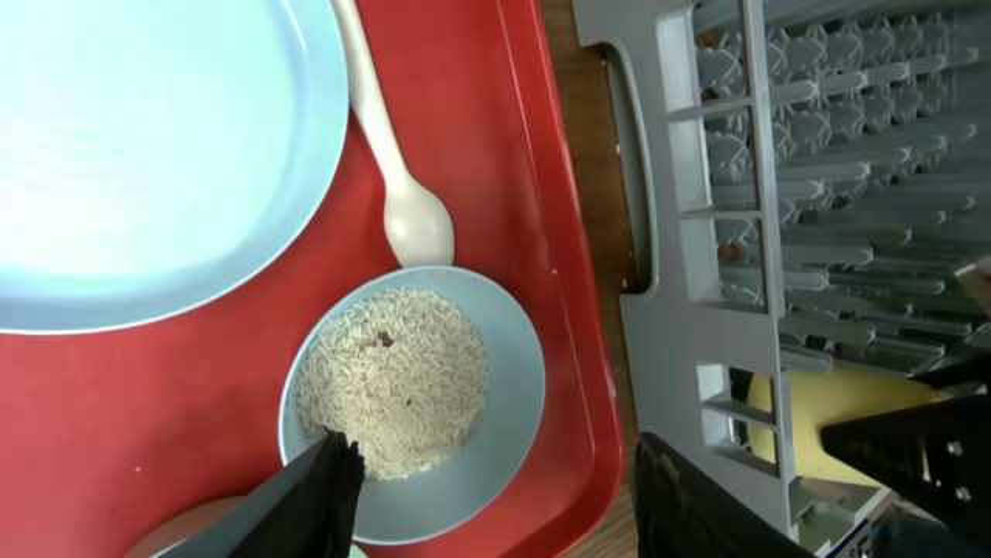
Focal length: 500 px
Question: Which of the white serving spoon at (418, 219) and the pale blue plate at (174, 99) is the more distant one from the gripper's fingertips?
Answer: pale blue plate

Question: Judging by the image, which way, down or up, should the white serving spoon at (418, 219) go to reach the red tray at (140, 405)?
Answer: down

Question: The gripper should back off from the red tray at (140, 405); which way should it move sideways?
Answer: right

